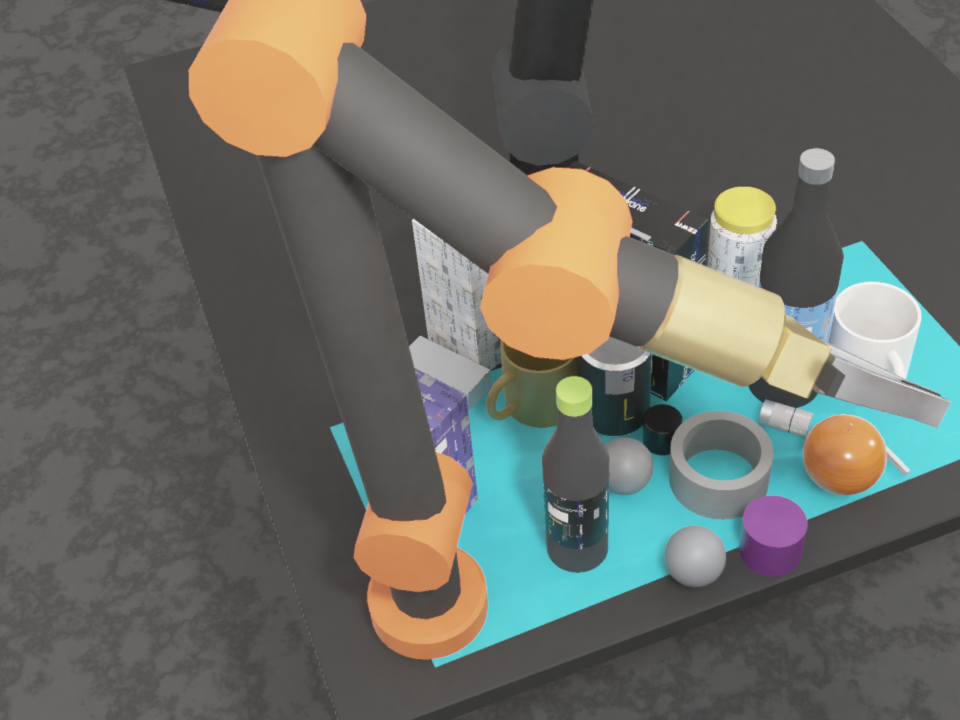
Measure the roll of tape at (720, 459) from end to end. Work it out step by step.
Real size: about 10.9 cm
Opposite edges: (717, 519), (724, 411)
Size in the image = sqrt((724 - 717)^2 + (519 - 411)^2) = 108 px
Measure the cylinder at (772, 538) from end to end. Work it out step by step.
Real size: about 7.5 cm
Opposite edges: (766, 575), (779, 496)
Size in the image = sqrt((779 - 766)^2 + (575 - 496)^2) = 80 px
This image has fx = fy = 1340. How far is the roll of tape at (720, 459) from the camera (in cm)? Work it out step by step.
Distance = focal length * real size / size in the image = 1340 * 10.9 / 108 = 135.2 cm
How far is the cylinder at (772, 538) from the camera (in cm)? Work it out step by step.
Distance = focal length * real size / size in the image = 1340 * 7.5 / 80 = 125.6 cm
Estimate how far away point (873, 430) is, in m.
1.283
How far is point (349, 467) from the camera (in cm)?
137.9
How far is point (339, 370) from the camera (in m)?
0.974
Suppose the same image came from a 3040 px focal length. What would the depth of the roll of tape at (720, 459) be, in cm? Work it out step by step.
Distance = focal length * real size / size in the image = 3040 * 10.9 / 108 = 306.8 cm
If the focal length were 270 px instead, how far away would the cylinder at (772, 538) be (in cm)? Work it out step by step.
Distance = focal length * real size / size in the image = 270 * 7.5 / 80 = 25.3 cm
